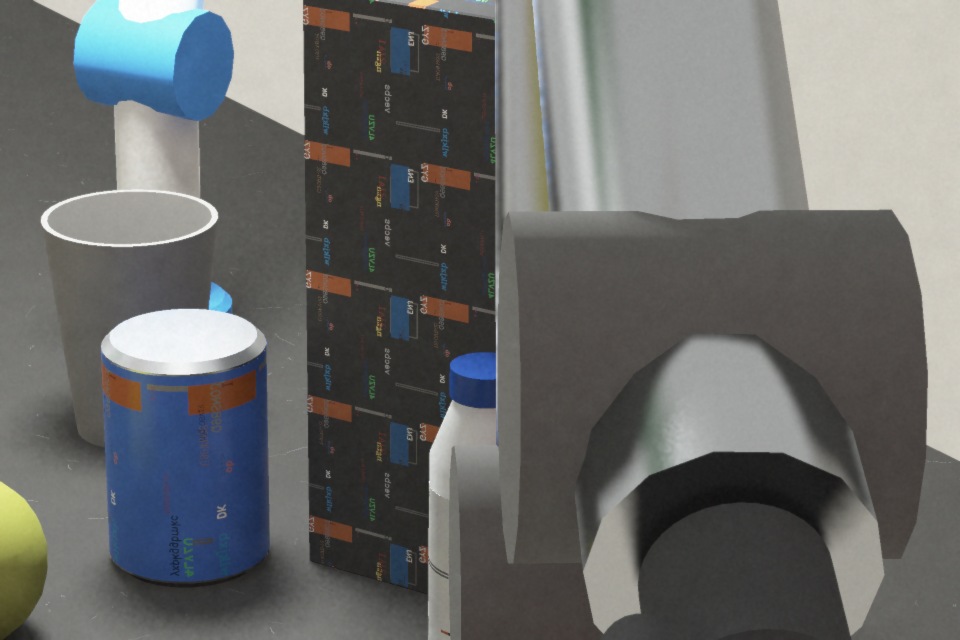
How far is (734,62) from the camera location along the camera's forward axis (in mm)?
613

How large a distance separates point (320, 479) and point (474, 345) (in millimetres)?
115

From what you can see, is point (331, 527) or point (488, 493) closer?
point (488, 493)

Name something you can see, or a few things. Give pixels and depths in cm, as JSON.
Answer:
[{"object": "can", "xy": [186, 446], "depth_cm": 113.9}]

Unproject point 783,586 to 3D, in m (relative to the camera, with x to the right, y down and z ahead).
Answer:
(0.059, 0.052, 0.499)

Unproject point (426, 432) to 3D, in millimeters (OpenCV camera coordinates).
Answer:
(-24, 50, 1136)

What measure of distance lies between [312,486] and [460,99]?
0.689 ft

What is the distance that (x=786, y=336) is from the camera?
0.557 m

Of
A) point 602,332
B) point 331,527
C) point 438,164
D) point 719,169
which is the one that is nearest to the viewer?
point 602,332

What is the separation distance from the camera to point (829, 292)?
56.1 centimetres

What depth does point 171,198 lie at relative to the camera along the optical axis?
1332 mm

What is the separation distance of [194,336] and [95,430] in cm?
17.3

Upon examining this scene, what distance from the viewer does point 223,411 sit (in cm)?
113.9

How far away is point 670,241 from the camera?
570mm

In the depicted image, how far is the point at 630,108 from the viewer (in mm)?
604

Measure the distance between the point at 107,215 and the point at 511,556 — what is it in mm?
783

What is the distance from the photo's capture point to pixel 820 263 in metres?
0.567

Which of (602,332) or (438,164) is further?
(438,164)
